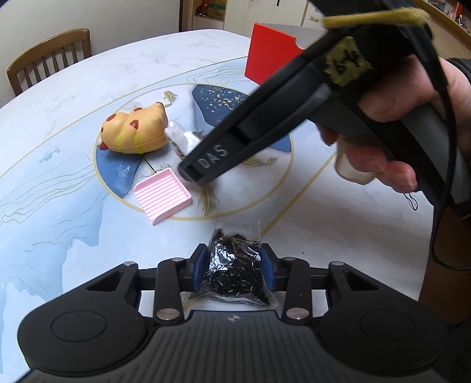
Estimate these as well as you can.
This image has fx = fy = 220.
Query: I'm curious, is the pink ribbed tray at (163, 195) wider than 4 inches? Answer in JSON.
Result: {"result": false}
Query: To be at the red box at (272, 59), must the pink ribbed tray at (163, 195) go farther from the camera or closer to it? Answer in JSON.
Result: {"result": "farther"}
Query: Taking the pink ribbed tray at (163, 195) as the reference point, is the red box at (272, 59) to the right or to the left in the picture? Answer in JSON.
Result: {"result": "right"}
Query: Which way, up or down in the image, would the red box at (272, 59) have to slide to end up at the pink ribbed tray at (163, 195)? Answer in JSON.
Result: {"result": "down"}
